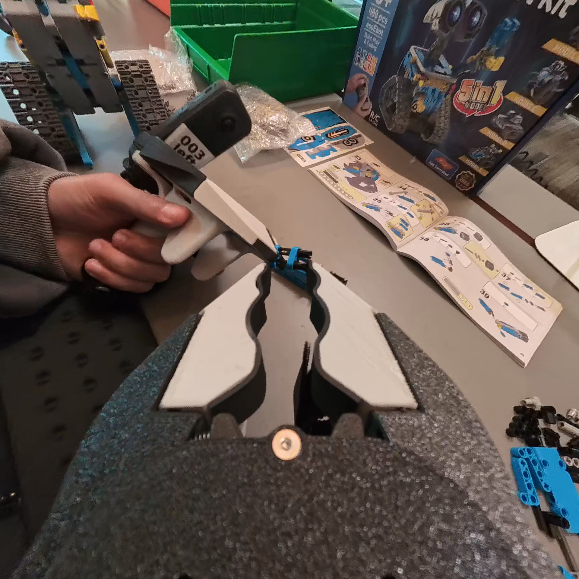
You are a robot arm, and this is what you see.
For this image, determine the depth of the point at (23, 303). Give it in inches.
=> In camera coordinates, the point at (23, 303) has a depth of 6.9 in.
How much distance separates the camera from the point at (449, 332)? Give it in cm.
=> From the lens, the point at (449, 332) is about 27.2 cm away.
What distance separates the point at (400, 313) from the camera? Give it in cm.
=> The camera sees the point at (400, 313) at a depth of 27.4 cm.
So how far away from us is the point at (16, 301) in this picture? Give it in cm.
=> Measured from the camera, the point at (16, 301) is 17.1 cm away.
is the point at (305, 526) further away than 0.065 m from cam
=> no
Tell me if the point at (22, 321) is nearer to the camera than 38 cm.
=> yes
